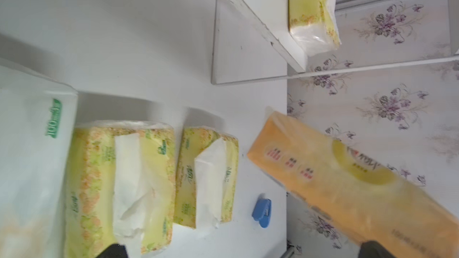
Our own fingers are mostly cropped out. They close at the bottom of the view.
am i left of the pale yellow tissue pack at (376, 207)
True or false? True.
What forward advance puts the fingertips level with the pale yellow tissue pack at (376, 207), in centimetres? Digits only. 3.4
